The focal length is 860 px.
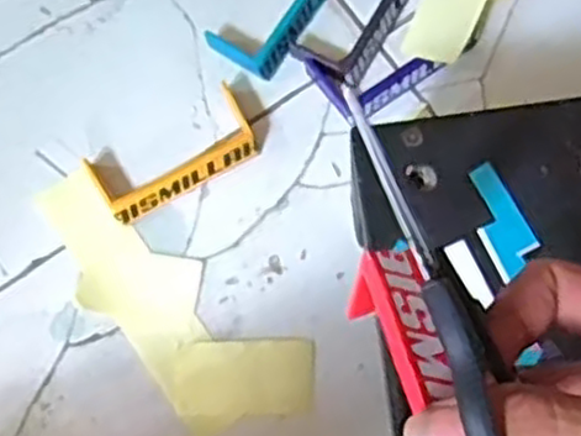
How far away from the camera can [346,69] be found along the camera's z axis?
0.57 m

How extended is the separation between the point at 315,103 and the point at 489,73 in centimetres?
11.8

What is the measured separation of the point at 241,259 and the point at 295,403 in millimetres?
97

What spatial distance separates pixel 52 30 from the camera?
611 millimetres

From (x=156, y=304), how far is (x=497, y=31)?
29.1 cm

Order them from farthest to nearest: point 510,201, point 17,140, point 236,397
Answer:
point 17,140
point 236,397
point 510,201

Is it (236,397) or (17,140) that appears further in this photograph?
(17,140)

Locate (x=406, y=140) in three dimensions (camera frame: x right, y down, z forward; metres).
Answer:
(0.058, -0.039, 0.426)

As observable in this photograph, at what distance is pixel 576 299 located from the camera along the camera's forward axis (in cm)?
26.9

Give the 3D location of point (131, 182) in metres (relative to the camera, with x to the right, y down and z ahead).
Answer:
(-0.107, -0.024, 0.575)

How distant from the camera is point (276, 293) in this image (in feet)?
1.81

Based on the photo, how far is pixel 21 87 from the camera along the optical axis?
1.967 feet

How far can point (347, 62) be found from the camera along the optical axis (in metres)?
0.57

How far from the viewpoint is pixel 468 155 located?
424mm

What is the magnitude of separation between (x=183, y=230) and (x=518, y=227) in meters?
0.23

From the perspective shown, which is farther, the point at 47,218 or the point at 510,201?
the point at 47,218

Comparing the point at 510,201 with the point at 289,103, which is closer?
the point at 510,201

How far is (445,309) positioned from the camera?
23.8cm

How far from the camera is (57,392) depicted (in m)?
0.55

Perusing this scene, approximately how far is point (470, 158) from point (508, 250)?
0.05 meters

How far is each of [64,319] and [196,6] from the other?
0.23 meters

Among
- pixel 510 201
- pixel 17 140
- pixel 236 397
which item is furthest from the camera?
pixel 17 140

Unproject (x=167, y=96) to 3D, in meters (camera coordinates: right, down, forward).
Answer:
(-0.085, -0.083, 0.590)
